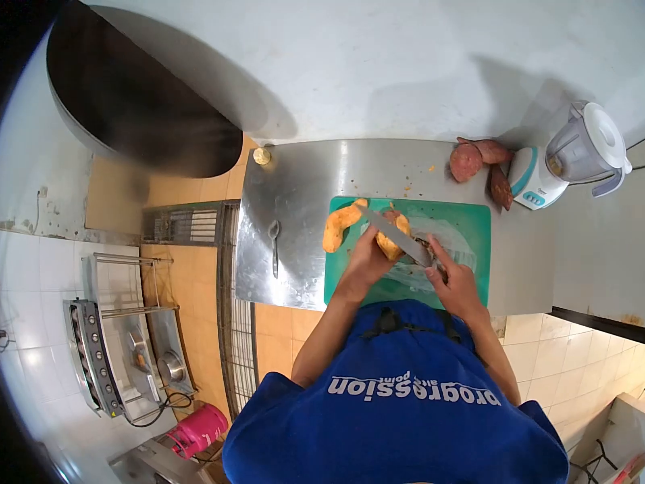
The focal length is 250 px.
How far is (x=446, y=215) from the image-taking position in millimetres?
590

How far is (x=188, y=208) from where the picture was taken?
202.5 centimetres

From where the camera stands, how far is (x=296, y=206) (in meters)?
0.730

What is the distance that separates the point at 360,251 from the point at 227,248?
1523 mm

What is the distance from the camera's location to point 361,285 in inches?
17.85

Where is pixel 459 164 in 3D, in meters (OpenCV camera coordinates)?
(0.343, -0.202, 0.541)

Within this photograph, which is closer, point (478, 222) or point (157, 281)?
point (478, 222)

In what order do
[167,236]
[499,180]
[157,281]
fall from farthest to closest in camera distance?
[167,236]
[157,281]
[499,180]

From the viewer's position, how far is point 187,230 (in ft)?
6.862

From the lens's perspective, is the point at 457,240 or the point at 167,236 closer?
the point at 457,240

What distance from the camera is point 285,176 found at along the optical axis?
75.1cm

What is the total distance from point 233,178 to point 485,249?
1757 millimetres

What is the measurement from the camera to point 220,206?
5.853 ft

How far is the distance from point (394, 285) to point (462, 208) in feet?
0.911

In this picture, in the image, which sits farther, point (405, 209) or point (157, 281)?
point (157, 281)

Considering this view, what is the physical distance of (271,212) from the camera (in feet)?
2.469

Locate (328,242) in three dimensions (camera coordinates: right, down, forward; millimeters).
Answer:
(16, 2, 628)

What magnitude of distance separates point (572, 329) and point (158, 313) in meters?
3.399

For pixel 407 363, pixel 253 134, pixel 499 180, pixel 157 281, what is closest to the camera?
pixel 407 363

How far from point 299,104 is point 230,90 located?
0.175 m

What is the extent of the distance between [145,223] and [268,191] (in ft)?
7.500

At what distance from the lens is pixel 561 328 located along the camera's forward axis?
106.5 centimetres

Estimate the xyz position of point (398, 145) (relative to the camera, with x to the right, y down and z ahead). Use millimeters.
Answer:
(502, -665, 1538)
